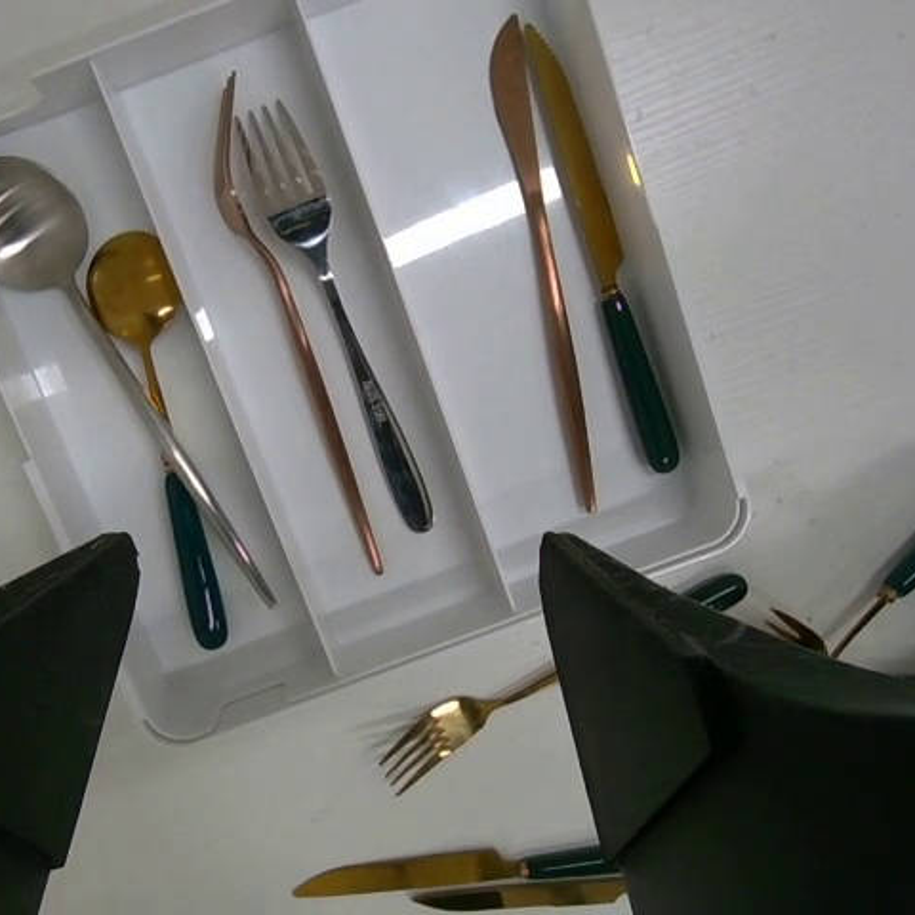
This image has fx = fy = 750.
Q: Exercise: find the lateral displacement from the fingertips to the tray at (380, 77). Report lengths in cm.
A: right by 1.4 centimetres
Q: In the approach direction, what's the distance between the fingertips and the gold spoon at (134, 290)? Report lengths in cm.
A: roughly 16.9 centimetres
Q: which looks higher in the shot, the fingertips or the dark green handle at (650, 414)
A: the dark green handle at (650, 414)
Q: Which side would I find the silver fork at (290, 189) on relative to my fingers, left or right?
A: left
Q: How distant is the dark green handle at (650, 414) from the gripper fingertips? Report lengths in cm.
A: roughly 22.3 centimetres
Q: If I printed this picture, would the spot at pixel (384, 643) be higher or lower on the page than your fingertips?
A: lower
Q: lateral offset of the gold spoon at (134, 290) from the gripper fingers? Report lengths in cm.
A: left by 8.7 centimetres
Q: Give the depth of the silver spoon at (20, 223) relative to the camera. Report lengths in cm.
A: roughly 29.0 centimetres
